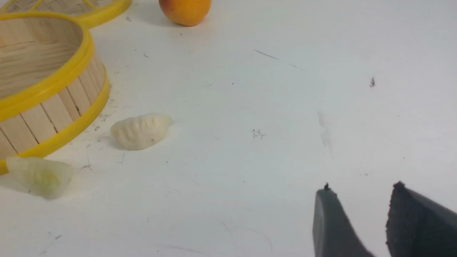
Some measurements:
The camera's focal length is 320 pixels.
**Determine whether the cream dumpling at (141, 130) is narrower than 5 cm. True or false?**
True.

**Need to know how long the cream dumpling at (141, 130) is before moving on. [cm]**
5.5

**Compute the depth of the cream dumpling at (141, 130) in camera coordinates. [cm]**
30.7

